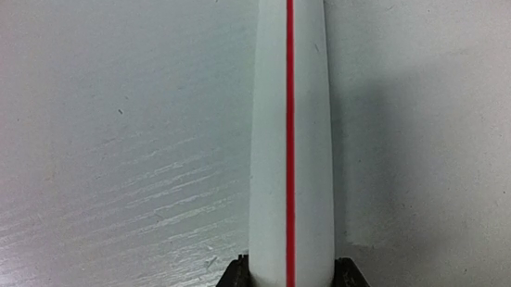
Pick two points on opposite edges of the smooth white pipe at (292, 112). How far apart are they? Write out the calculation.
Real size ≈ 2.6 cm
Edges: (253, 112), (329, 112)
Size in pixels = 329 - 253 = 76 px
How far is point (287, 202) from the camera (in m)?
0.095
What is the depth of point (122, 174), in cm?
10.4
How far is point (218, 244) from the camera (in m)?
0.096
